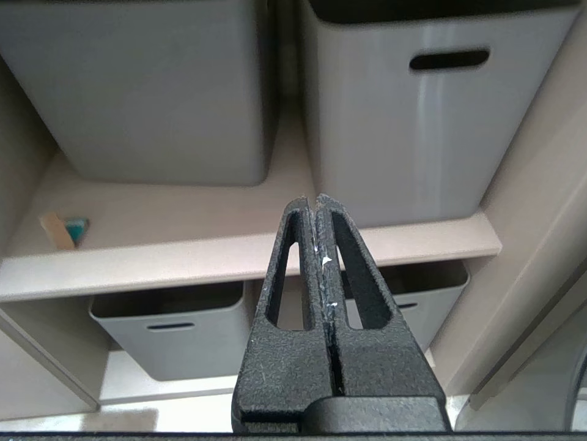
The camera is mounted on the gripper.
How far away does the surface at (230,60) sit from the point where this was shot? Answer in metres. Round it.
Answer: 0.46 metres.
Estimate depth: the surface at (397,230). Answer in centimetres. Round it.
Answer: 57 centimetres.
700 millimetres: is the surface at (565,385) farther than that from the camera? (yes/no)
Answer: No.
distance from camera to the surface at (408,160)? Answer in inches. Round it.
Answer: 18 inches.
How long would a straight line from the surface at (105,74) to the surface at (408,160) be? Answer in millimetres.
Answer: 391 millimetres.
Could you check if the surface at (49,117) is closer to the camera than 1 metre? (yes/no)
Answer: Yes.
